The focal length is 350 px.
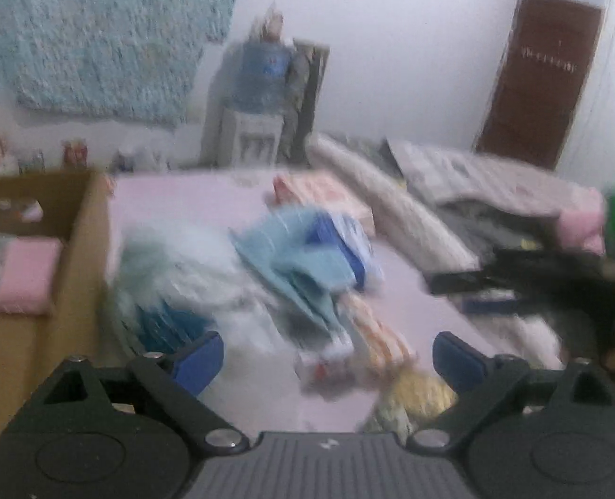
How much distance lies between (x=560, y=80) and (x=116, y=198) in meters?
2.798

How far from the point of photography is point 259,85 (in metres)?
1.620

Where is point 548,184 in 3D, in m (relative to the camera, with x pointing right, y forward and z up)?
(0.702, 0.856, 0.194)

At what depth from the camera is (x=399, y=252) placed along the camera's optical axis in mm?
556

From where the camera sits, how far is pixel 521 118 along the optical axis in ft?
7.373

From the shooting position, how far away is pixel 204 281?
10.72 inches

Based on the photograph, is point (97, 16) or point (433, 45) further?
point (433, 45)

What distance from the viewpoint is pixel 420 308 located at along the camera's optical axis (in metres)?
0.441

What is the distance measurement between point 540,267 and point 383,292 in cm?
27.5

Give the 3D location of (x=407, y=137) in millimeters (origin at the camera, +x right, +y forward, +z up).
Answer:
(702, 2381, 804)

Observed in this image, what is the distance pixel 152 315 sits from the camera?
25.3 centimetres

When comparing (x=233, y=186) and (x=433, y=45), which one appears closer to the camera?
(x=233, y=186)

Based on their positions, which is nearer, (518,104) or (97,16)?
(97,16)

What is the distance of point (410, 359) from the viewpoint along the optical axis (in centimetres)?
33.9

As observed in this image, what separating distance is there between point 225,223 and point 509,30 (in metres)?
3.010

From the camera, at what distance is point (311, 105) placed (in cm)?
185.3

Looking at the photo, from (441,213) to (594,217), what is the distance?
34.6 centimetres
